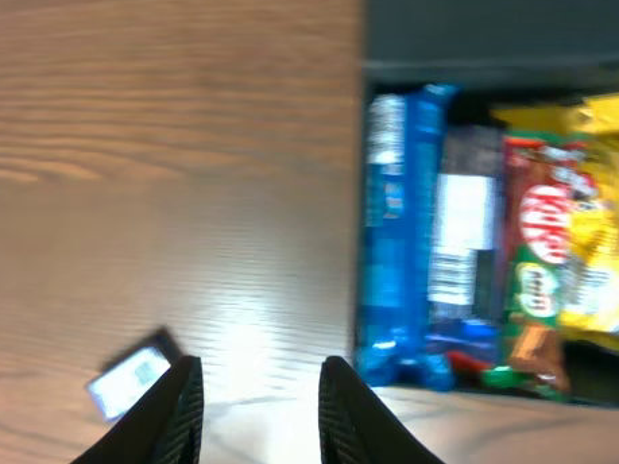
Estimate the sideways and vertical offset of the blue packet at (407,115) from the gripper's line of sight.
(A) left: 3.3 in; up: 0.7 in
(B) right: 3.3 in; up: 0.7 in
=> B
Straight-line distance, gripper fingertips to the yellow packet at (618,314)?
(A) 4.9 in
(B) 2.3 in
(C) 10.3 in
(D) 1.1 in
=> C
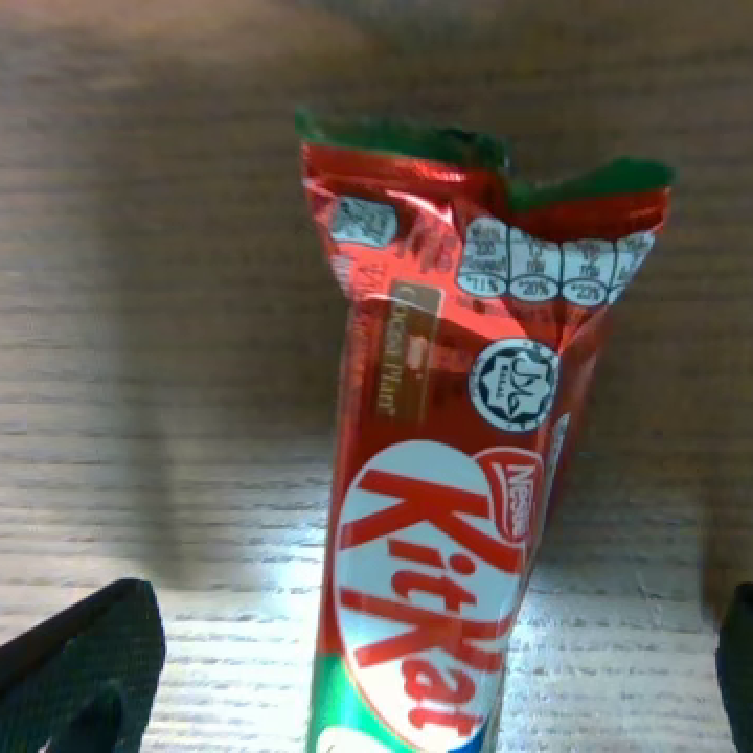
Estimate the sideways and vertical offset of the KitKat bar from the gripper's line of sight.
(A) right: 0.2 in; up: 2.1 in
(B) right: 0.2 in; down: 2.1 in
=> A
